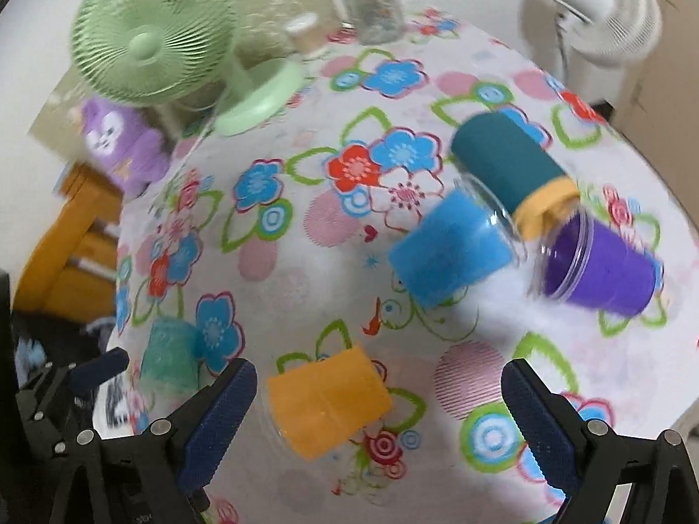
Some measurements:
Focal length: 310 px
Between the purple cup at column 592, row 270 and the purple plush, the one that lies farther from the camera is the purple plush.
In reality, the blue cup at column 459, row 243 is 76 mm wide.
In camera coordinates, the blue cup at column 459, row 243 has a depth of 187 mm.
